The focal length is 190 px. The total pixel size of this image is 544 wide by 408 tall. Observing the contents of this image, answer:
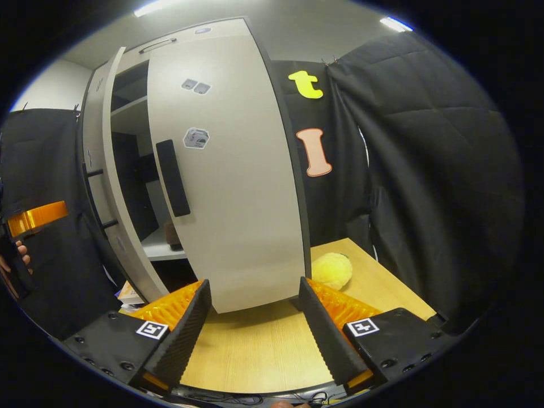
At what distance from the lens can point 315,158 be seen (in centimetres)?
99.5

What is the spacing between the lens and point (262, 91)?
0.951 ft

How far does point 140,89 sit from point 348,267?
3.616 feet

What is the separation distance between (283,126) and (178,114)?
0.196m

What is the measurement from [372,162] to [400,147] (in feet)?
0.890

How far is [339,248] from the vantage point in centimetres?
86.7

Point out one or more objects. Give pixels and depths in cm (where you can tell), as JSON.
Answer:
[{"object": "wooden table", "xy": [258, 351]}, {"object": "brownish shoe", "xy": [171, 233], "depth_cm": 36.7}, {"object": "yellow plush ball", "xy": [331, 268], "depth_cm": 57.2}]

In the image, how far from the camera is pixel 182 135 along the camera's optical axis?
25.9 cm

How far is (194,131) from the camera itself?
0.265 m

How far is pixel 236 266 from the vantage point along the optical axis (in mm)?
351

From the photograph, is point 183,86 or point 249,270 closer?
point 183,86

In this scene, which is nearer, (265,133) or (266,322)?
(265,133)

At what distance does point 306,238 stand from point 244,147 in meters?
0.251

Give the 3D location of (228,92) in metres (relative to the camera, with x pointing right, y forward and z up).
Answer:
(-0.074, 0.269, 0.234)

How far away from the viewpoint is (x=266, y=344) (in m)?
0.361

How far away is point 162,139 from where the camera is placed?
0.812 feet

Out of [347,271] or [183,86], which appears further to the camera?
[347,271]

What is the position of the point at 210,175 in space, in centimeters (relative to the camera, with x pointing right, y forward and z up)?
(-10.2, 28.9, 5.4)
